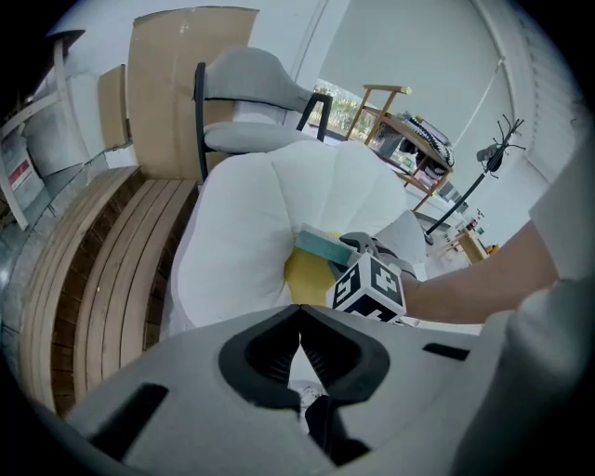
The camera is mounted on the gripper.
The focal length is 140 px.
depth reading for the point at (215, 121):
527 mm
the armchair seen at (251, 223) distance from viewpoint:
288 mm
which farther the book seen at (321, 246) vs the yellow seat seen at (304, 279):
the yellow seat
the point at (188, 191) vs the point at (221, 281) nearer:
the point at (221, 281)
closer to viewer the point at (238, 263) vs the point at (421, 166):
the point at (238, 263)
the point at (388, 180) range from camera:
529 mm
the point at (195, 149) depth value:
571 mm
the book seen at (321, 246) to the point at (215, 121) dist:
818 mm
